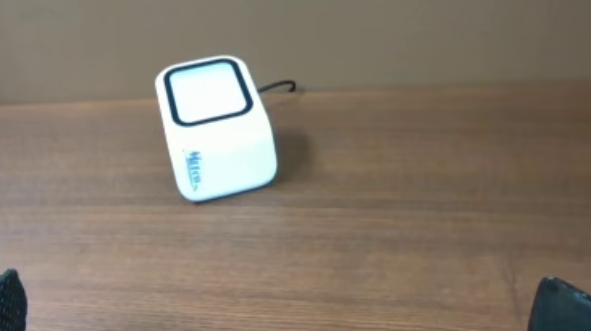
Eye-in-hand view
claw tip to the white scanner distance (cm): 37.3
